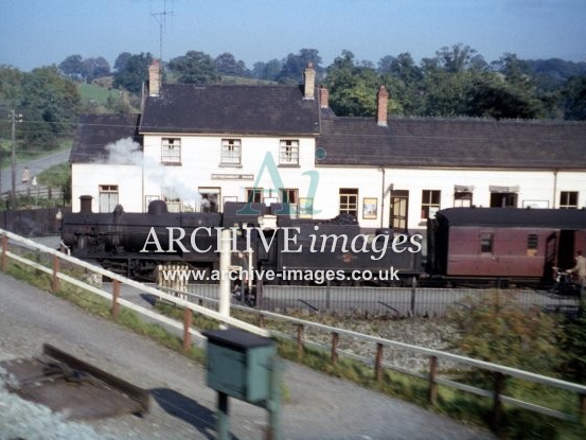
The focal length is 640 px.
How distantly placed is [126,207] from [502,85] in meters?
25.8

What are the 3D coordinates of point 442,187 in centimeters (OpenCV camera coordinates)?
(682, -150, 2934)

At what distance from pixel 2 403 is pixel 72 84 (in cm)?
5930

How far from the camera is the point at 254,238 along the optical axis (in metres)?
21.2

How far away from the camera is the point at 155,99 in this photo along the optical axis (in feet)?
97.1

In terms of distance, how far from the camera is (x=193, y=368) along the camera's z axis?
26.6ft

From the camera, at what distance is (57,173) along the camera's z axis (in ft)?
147

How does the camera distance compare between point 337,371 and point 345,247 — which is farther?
point 345,247

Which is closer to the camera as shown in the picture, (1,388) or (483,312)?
(1,388)

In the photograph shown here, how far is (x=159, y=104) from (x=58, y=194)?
14.4 meters

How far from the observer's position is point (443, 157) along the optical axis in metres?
29.6

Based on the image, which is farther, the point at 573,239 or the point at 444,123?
the point at 444,123

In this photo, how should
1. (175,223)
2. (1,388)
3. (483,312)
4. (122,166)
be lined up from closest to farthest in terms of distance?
(1,388) → (483,312) → (175,223) → (122,166)

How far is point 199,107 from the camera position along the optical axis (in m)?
28.5

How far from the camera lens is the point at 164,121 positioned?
92.2 ft

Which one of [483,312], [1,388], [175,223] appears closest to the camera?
[1,388]

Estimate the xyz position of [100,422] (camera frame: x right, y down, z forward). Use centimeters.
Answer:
(-176, 185, 580)

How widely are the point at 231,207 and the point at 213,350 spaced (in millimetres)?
16154

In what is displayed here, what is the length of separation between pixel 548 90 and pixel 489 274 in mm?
33133

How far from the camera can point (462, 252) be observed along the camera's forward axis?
21.9 m

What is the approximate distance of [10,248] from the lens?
1484cm

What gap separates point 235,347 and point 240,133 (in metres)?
23.1

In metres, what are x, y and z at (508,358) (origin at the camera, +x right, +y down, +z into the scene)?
(2.73, 1.76, 8.16)
